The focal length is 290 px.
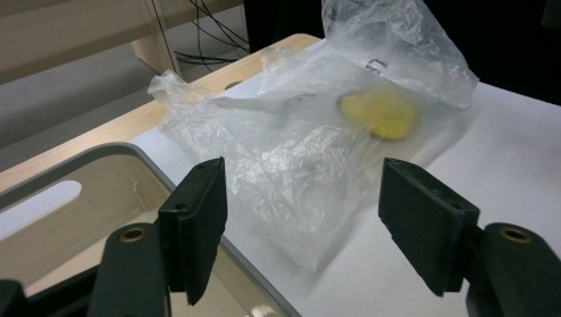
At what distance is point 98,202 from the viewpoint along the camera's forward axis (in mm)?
271

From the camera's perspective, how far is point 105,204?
0.276 meters

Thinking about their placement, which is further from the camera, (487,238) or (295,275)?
(295,275)

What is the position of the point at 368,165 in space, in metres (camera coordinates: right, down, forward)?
(0.101, 0.008, 0.327)

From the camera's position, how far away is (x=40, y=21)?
1168 mm

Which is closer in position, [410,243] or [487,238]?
[487,238]

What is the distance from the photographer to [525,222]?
27.9 cm

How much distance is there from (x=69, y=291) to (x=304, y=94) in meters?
0.339

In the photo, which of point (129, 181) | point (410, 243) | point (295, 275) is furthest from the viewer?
point (129, 181)

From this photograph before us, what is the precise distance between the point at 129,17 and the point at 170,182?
1519mm

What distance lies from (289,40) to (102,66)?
1.897m

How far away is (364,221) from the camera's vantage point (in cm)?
28.8

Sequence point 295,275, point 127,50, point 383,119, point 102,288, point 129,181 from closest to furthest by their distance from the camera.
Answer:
1. point 102,288
2. point 295,275
3. point 129,181
4. point 383,119
5. point 127,50

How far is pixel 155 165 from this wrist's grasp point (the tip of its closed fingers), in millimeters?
163

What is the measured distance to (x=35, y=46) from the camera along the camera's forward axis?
47.24 inches

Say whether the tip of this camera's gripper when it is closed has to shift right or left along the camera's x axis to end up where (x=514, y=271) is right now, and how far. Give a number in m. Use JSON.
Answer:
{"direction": "right", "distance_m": 0.034}

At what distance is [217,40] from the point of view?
81.54 inches

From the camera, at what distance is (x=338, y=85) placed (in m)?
0.381

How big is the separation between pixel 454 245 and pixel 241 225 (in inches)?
9.43

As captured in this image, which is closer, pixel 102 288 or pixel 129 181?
pixel 102 288

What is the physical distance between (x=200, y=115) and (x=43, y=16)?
132.4 cm

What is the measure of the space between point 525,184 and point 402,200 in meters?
0.319

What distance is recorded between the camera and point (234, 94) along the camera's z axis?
45.8 centimetres

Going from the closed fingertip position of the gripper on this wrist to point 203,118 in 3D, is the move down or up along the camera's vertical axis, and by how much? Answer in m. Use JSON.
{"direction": "up", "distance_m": 0.053}

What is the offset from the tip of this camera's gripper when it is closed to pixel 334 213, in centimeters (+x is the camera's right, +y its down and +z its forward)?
(4.4, 4.6, 17.0)

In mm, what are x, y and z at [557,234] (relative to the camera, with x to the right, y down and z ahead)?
(261, 71, 269)

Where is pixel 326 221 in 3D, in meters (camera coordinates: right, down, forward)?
(0.044, 0.060, 0.278)
